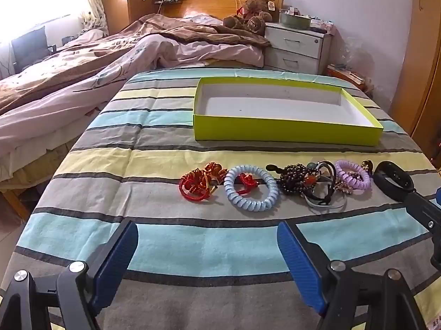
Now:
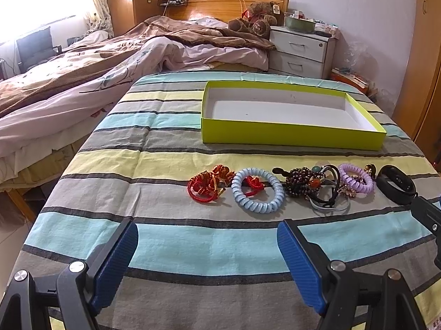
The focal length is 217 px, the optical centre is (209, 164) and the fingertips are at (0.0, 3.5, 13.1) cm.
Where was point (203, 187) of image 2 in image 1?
[195, 185]
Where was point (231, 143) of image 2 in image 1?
[224, 140]
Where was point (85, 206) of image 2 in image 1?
[76, 206]
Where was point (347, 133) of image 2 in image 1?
[343, 129]
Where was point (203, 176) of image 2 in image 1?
[195, 174]
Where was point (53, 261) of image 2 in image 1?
[44, 263]
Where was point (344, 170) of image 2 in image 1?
[340, 166]
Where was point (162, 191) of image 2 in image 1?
[154, 189]
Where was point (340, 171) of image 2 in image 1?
[336, 167]
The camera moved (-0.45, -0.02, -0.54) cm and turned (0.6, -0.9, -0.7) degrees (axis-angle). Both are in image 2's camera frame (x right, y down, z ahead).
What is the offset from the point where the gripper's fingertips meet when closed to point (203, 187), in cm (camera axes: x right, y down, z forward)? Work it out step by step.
In image 1: (195, 185)
Lens distortion: small
Corrected for the turn = (195, 185) rotated by (-0.6, 0.9, 0.7) degrees = (198, 187)
Shift in x = 198 - 203 = -5 px, too small to triangulate
Estimated depth ~ 20.6 cm
Right of the camera = (x - centre x) * depth / focal length = (203 - 209) * 20.6 / 217 = -0.6 cm
Down from the camera = (y - centre y) * depth / focal length = (187 - 164) * 20.6 / 217 = 2.2 cm
From the fingertips = (right, down, depth) - fingertips = (-0.6, 2.2, 20.6) - (0.0, 3.5, 13.1) = (-0.6, -1.3, 7.5) cm
Between the fingers? no
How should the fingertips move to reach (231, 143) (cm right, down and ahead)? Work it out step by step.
In image 1: (224, 140)
Lens distortion: small
Corrected for the turn = (224, 140) rotated by (-0.6, 0.9, 0.7) degrees = (228, 142)
Shift in x = 228 - 231 = -3 px, too small to triangulate
Estimated depth ~ 27.1 cm
Right of the camera = (x - centre x) * depth / focal length = (231 - 209) * 27.1 / 217 = 2.7 cm
Down from the camera = (y - centre y) * depth / focal length = (143 - 164) * 27.1 / 217 = -2.6 cm
From the fingertips = (right, down, depth) - fingertips = (2.7, -2.6, 27.1) - (0.0, 3.5, 13.1) = (2.7, -6.1, 14.0) cm
Between the fingers? no
